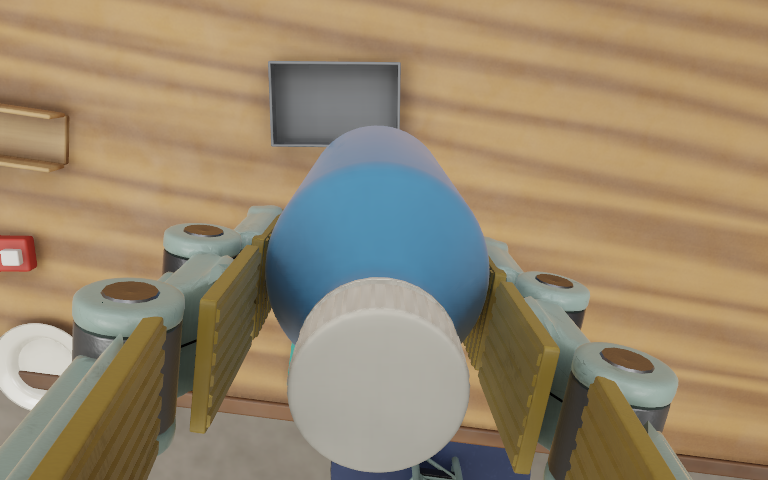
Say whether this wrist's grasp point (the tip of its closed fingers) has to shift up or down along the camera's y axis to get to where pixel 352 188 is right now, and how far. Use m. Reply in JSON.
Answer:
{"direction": "up", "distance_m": 0.029}

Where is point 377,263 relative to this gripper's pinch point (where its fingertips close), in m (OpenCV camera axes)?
(0.002, -0.010, -0.059)

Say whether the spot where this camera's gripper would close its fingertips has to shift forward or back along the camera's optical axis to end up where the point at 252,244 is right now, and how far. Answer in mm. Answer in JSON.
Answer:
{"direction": "back", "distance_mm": 23}

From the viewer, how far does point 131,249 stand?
0.726 meters

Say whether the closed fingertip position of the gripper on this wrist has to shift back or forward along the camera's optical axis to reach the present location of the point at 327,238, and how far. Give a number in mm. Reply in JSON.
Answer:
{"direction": "back", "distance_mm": 48}

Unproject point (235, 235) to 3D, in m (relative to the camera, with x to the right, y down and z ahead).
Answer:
(-0.042, -0.001, 0.173)

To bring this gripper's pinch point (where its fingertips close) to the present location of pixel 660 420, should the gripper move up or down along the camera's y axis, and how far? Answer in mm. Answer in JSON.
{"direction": "down", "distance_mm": 21}

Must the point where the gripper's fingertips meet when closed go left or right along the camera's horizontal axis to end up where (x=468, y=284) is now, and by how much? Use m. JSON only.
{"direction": "right", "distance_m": 0.026}

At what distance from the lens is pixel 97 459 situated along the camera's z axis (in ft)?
0.280

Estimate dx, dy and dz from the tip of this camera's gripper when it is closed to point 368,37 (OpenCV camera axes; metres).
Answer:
(-0.013, -0.235, 0.467)

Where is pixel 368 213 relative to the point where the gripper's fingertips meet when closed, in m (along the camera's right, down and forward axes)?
(0.000, -0.022, -0.046)

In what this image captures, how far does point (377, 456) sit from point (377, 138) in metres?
0.142

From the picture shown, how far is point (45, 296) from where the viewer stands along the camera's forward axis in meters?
0.740

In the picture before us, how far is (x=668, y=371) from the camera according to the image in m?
0.127

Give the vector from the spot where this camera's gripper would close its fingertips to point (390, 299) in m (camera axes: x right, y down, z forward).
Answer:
(0.005, -0.005, -0.087)

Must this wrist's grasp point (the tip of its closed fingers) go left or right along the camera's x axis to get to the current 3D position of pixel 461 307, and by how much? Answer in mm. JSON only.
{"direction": "right", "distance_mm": 23}

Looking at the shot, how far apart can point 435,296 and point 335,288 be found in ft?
0.077

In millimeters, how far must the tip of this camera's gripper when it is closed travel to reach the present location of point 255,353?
597

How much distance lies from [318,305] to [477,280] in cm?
5.7

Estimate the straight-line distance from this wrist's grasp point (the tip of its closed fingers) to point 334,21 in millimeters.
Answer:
528
